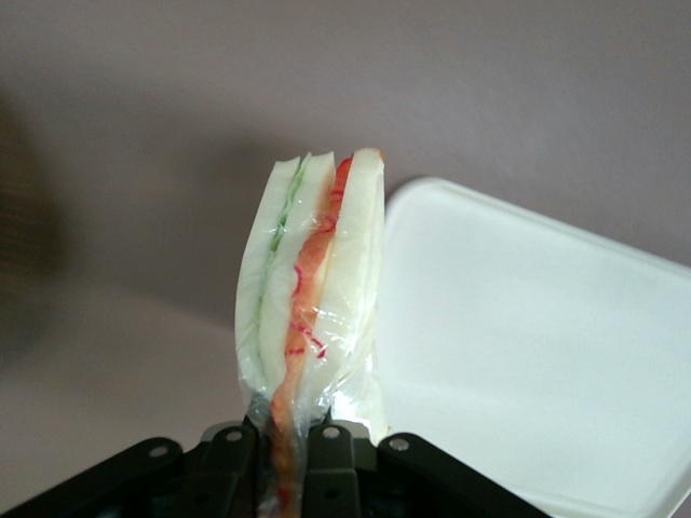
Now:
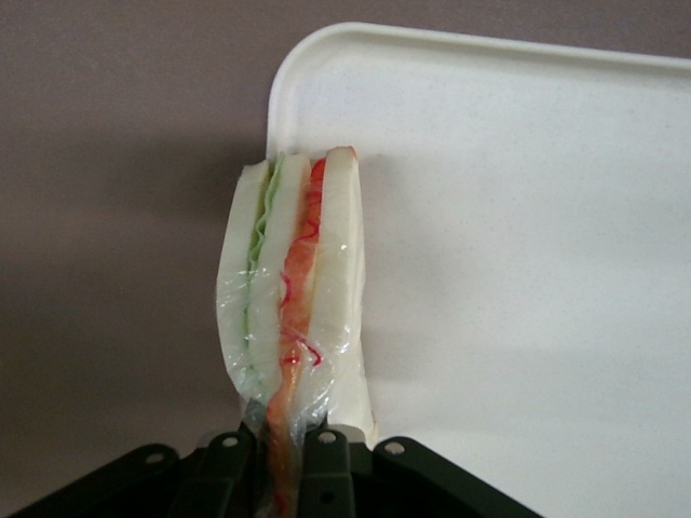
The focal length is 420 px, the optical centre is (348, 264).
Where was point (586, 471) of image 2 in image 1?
[506, 445]
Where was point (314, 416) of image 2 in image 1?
moved
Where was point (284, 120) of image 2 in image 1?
[391, 219]
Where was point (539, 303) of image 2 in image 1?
[503, 345]
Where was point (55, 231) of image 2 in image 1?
[221, 251]
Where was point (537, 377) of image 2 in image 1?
[492, 386]
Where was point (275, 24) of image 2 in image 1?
[401, 166]
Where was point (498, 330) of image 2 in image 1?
[477, 356]
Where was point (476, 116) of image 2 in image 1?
[496, 239]
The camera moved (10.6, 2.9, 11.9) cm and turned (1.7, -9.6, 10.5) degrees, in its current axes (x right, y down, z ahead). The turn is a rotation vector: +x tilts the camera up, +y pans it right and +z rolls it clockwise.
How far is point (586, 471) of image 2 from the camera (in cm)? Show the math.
Same point in image 1: (506, 445)
Lens distortion: small
Corrected for the turn = (506, 445) rotated by (-1.7, 9.6, -10.5) degrees = (631, 435)
Disparity in x = 631 − 586 = 45 px
Pixels from centre = 631 − 348 = 283 px
Depth = (focal length × move right − pixels from centre × move ahead) / disparity = (420 × 10.6 − 283 × 11.9) / 45 = (4452 − 3367.7) / 45 = 1084.3 / 45 = 24.1 cm
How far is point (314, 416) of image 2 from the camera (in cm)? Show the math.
Same point in image 1: it moved, so can't triangulate
Depth by eye ≈ 12.3 cm
